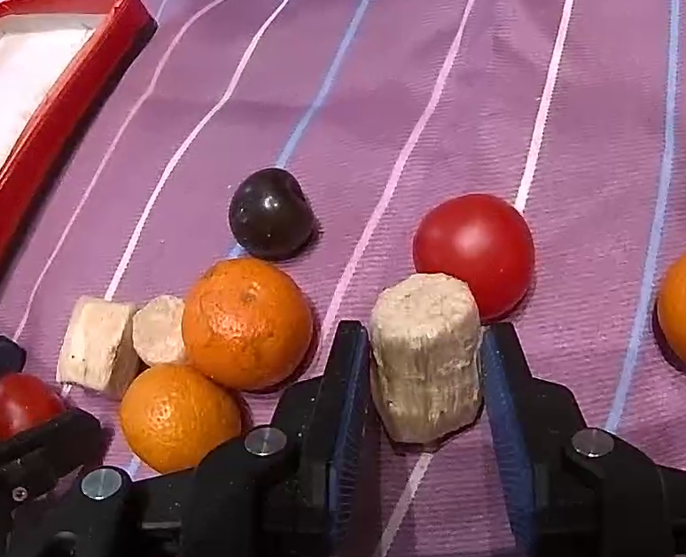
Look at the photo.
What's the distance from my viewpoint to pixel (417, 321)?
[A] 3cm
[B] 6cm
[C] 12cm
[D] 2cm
[C]
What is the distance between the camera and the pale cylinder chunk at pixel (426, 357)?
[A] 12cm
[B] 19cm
[A]
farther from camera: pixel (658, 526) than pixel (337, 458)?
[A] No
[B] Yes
[A]
